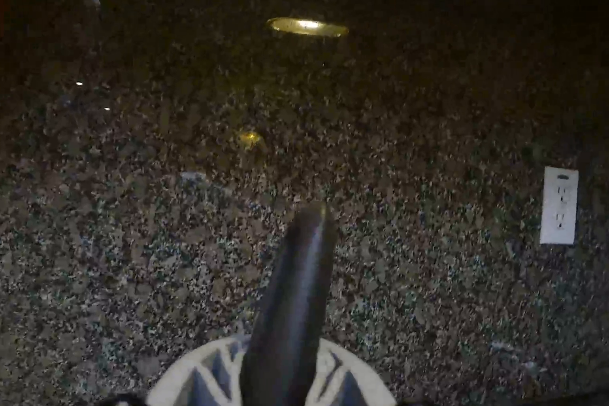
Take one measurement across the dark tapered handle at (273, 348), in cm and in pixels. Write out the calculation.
True size ~ 1.9 cm
Edge pixels: (249, 343), (316, 359)
Apparent size = sqrt((316 - 249)**2 + (359 - 343)**2) = 69 px
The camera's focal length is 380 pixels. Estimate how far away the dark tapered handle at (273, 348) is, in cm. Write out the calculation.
Distance from the camera = focal length * true size / apparent size = 380 * 1.9 / 69 = 10.5 cm
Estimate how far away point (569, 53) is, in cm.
52.5
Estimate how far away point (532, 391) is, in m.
0.551
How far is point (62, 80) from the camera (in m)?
0.412
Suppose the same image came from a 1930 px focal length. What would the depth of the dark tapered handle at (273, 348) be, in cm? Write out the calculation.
Distance from the camera = focal length * true size / apparent size = 1930 * 1.9 / 69 = 53.1 cm
